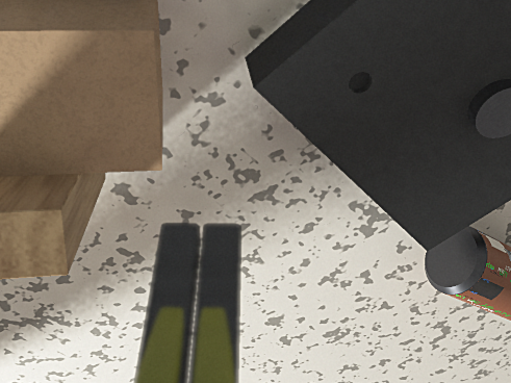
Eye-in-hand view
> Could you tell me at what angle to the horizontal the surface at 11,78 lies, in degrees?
0
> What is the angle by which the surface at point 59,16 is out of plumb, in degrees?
0
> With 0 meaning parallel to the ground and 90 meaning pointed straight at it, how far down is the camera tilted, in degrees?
48
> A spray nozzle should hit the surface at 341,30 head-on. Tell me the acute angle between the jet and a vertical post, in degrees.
0
